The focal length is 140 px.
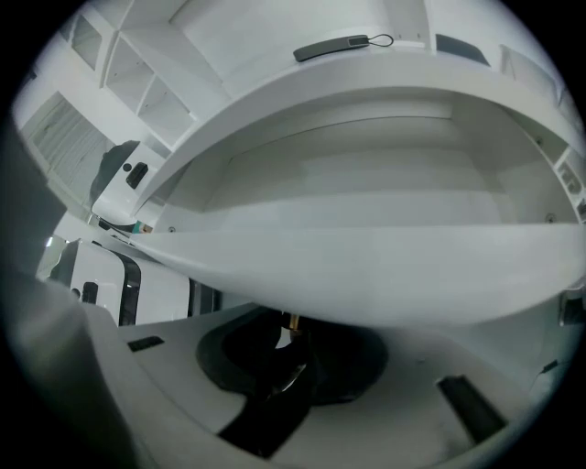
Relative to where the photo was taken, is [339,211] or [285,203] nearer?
[339,211]

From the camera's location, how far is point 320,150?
0.595 ft

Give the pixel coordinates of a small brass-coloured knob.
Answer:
(291, 321)

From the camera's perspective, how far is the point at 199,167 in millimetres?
242

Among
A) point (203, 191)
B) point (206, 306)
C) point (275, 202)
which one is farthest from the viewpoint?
point (206, 306)

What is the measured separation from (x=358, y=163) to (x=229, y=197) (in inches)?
8.57

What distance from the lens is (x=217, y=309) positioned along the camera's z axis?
0.891 m

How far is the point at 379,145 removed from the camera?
147 mm

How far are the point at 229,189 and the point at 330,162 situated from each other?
0.627ft

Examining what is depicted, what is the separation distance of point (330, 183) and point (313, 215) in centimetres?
4.6

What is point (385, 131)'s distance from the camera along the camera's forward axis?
0.147 m

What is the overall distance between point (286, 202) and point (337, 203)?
0.064m

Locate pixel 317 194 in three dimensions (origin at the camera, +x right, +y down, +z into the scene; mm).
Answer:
(28, -44, 158)

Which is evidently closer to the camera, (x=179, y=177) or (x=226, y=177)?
(x=179, y=177)

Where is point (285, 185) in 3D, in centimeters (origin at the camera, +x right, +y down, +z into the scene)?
(-1.2, -6.5, 18.8)

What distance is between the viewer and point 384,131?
0.148 meters

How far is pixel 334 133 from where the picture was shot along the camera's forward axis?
18.0 cm

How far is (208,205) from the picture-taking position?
0.271 metres
